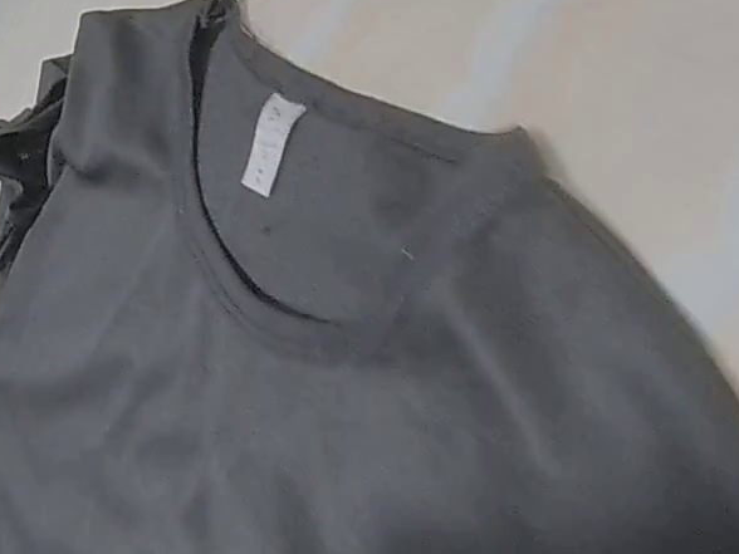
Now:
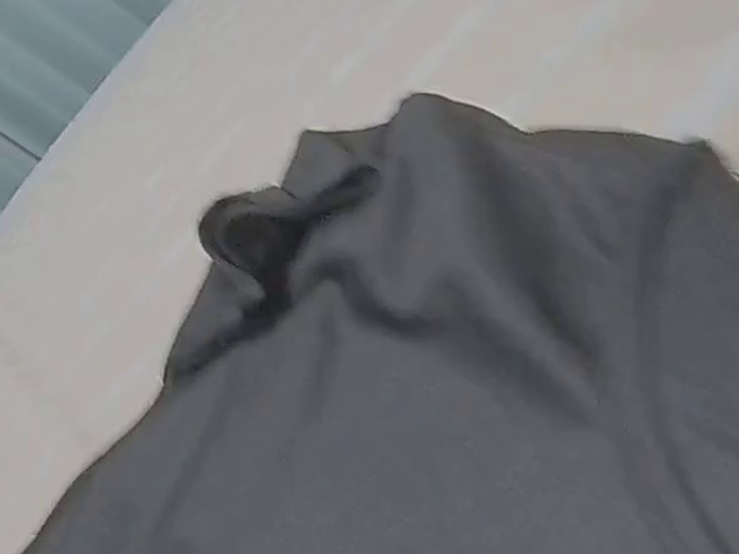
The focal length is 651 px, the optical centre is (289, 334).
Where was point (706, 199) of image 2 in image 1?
[224, 37]
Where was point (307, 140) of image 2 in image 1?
[46, 66]
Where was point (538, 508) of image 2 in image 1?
[143, 272]
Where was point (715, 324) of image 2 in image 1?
[215, 122]
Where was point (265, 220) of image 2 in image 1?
[18, 135]
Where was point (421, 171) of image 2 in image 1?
[90, 70]
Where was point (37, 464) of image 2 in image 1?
out of view
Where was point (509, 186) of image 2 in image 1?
[140, 58]
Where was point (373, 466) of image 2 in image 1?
[81, 280]
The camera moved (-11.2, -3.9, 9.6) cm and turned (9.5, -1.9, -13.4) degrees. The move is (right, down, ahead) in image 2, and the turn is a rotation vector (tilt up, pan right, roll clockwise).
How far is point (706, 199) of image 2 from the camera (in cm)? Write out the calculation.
Match in image 1: (224, 37)
Lens distortion: too large to triangulate
Depth: about 16.5 cm
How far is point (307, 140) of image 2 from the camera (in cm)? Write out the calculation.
Match in image 1: (46, 66)
Lens distortion: too large to triangulate
Depth: about 31.8 cm
